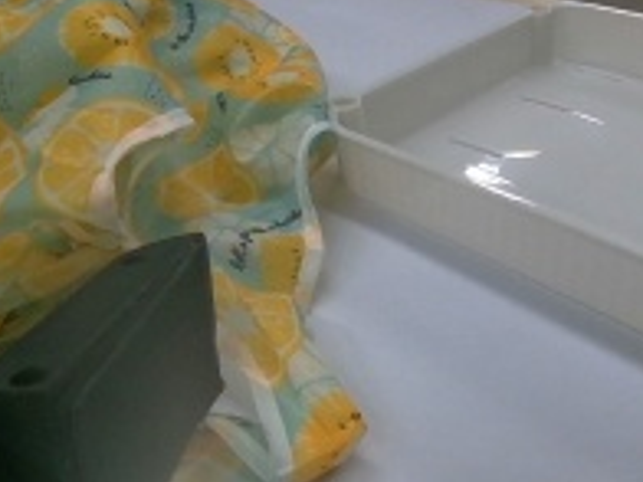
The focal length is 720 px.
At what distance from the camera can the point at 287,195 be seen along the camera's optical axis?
30.7 cm

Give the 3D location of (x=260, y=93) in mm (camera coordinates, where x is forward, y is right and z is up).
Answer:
(327, -26, 66)

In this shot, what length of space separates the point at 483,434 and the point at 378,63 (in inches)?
12.34

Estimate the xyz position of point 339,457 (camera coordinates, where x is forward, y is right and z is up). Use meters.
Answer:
(0.209, 0.006, -0.062)

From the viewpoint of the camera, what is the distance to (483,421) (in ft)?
0.73

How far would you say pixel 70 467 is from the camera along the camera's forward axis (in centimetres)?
6.7

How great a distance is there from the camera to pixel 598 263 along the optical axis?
238 mm

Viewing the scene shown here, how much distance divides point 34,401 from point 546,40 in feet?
1.37

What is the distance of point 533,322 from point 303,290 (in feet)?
0.29

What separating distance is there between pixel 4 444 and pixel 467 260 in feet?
0.78

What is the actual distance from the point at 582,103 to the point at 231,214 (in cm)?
21.0

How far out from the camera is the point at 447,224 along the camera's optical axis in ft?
0.96

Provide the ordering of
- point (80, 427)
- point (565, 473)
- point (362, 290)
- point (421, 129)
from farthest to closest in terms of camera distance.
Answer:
point (421, 129), point (362, 290), point (565, 473), point (80, 427)

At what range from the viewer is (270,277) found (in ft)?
0.89

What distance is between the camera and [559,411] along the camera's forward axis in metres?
0.22

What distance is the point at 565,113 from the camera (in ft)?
1.24

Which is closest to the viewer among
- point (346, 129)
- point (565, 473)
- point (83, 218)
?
point (565, 473)

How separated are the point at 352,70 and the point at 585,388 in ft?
0.99

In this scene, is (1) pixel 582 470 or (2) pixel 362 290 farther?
(2) pixel 362 290

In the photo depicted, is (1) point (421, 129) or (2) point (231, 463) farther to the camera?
(1) point (421, 129)

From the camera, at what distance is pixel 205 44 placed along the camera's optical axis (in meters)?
0.40

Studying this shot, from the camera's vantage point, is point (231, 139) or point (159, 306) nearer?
point (159, 306)

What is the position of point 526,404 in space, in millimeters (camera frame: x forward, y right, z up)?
(225, 67, -53)
